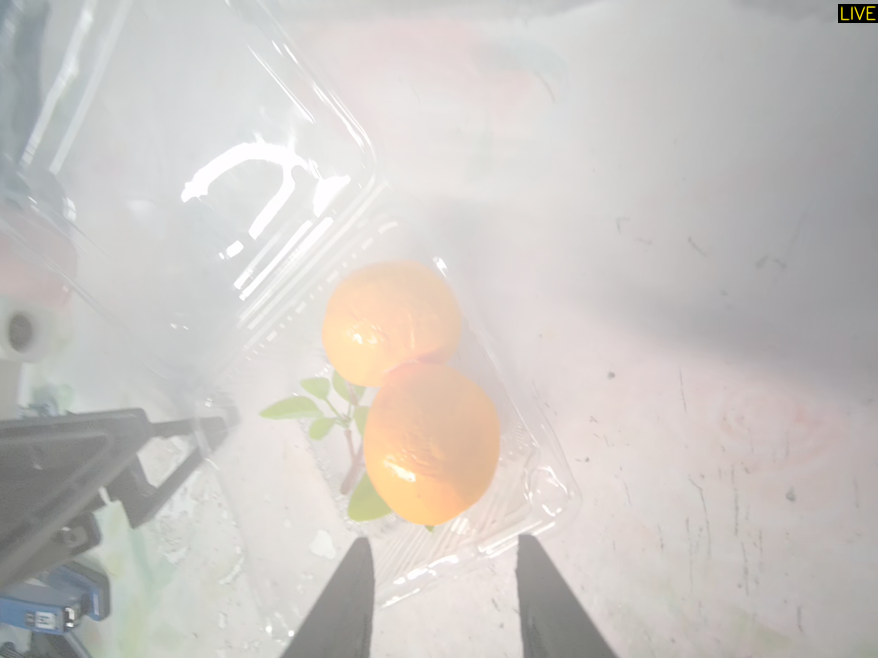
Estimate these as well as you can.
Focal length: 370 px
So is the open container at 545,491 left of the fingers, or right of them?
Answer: From what I can see, right.
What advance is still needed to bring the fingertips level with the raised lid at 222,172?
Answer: I'd say 24.2 cm.
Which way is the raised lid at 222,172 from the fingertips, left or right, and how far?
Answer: Probably 16.4 cm left.
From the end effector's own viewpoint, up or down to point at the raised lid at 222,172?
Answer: Up from the camera's view.
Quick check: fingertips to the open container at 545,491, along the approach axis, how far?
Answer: 6.9 cm in the pointing direction.
